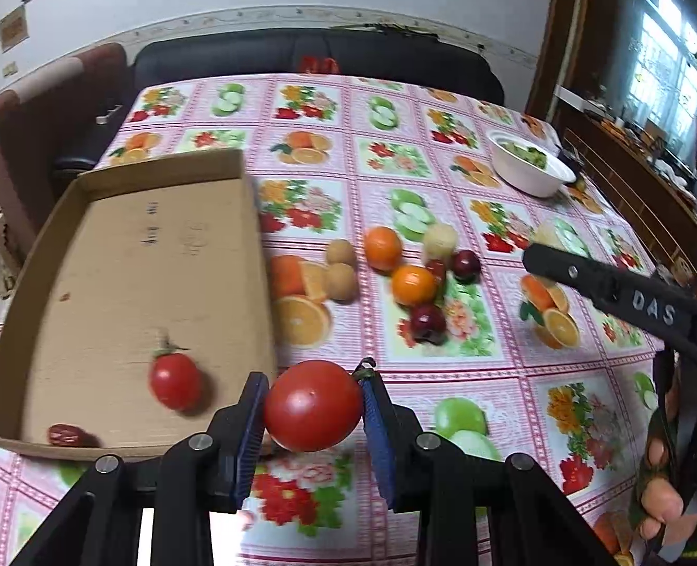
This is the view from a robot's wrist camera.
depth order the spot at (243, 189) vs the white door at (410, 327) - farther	No white door visible
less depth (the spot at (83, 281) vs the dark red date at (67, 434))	dark red date at (67, 434)
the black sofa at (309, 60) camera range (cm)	112.7
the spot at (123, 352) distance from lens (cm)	18.2
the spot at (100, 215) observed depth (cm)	27.0
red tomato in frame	Yep
